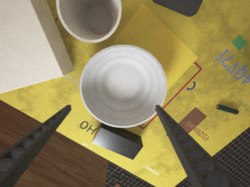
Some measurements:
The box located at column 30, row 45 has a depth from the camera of 0.176 m.
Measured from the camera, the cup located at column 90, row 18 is 0.207 m away.
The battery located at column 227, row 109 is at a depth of 0.263 m.
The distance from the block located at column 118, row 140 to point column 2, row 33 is 0.239 m.
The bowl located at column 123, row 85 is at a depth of 0.247 m.
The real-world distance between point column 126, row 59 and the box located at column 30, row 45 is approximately 0.137 m.
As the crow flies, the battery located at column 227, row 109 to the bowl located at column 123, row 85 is 0.212 m.
